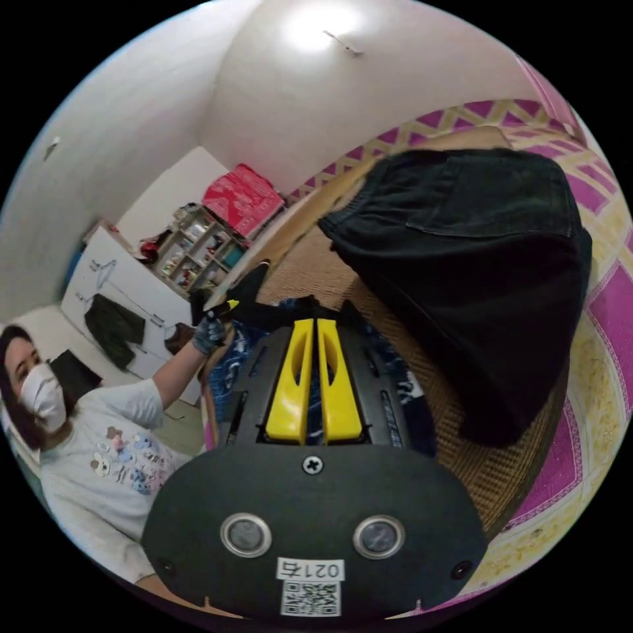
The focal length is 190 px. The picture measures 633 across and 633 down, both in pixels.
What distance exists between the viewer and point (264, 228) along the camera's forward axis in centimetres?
239.7

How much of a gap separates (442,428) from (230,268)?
2.958 metres

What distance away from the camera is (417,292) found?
0.153 m

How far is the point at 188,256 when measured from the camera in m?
2.158

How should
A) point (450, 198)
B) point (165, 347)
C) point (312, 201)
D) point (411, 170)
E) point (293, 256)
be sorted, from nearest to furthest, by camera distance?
point (450, 198)
point (411, 170)
point (293, 256)
point (312, 201)
point (165, 347)

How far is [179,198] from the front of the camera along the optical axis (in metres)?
2.071

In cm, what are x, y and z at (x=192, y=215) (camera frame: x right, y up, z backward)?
(-182.7, 152.2, -208.9)

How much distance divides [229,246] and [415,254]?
115.69 inches

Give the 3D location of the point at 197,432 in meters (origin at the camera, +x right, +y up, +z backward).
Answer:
(-1.274, -1.174, -1.523)

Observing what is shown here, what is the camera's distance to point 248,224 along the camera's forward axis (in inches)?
89.29

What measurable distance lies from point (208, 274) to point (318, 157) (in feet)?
6.976

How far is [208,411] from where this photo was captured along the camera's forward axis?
0.455 metres

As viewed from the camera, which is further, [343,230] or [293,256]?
[293,256]

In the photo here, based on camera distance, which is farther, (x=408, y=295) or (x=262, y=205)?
(x=262, y=205)

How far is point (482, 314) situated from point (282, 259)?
0.781m

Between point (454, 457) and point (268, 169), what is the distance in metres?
3.006

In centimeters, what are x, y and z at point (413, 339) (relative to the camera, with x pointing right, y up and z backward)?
(11.4, -2.2, -20.7)

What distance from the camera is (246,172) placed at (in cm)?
208.8

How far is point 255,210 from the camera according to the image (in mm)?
2246

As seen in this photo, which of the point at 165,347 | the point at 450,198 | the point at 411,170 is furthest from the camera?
the point at 165,347

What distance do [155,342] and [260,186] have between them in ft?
8.369

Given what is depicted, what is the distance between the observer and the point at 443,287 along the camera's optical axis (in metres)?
0.130

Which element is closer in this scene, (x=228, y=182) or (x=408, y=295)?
(x=408, y=295)
